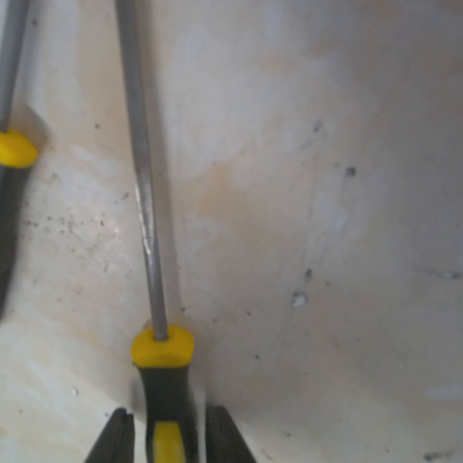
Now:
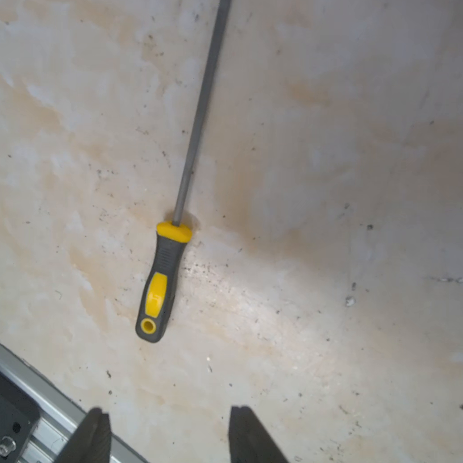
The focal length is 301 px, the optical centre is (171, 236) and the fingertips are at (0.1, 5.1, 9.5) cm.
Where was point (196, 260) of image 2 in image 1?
[49, 210]
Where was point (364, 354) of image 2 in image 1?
[307, 381]
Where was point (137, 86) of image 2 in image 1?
out of view
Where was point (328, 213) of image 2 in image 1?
[284, 138]
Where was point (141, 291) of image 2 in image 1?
out of view
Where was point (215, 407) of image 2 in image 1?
[83, 444]
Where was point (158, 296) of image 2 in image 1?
out of view
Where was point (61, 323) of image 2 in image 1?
out of view
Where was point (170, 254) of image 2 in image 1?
out of view
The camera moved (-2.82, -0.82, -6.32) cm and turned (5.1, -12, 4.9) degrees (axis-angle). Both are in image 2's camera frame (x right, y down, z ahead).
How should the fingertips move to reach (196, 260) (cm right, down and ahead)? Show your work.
Match in image 1: (49, 210)
Lens distortion: small
Without the rotation = (49, 210) rotated by (-5.1, 12, -4.9) degrees = (117, 245)
Shift in x = 117 - 196 = -79 px
Pixels from centre = 117 - 171 = -54 px
Depth = (focal length * move right - pixels from centre * move ahead) / shift = (301 * (-2.82) - (-54) * (-6.32)) / (-79) = (-848.82 - 341.28) / (-79) = -1190.1 / (-79) = 15.1 cm
Right of the camera = (x - centre x) * depth / focal length = (196 - 171) * 15.1 / 301 = 1.3 cm
Down from the camera = (y - centre y) * depth / focal length = (260 - 236) * 15.1 / 301 = 1.2 cm
From the fingertips = (right, down, depth) - fingertips = (1.3, 1.2, 15.1) - (0.1, 5.1, 9.5) = (1.2, -3.9, 5.6) cm
Between the fingers? no
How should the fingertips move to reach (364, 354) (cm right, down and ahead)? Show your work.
Match in image 1: (307, 381)
Lens distortion: small
Without the rotation = (307, 381) rotated by (-5.1, 12, -4.9) degrees = (419, 421)
Shift in y = 421 - 354 = 67 px
Pixels from centre = 421 - 236 = 185 px
Depth = (focal length * move down - pixels from centre * move ahead) / shift = (301 * (-0.82) - 185 * (-6.32)) / 67 = (-246.82 - (-1169.2)) / 67 = 922.38 / 67 = 13.8 cm
Right of the camera ~ 8.9 cm
Down from the camera ~ 5.0 cm
From the fingertips = (right, down, depth) - fingertips = (8.9, 5.0, 13.8) - (0.1, 5.1, 9.5) = (8.8, -0.1, 4.3) cm
Between the fingers? no
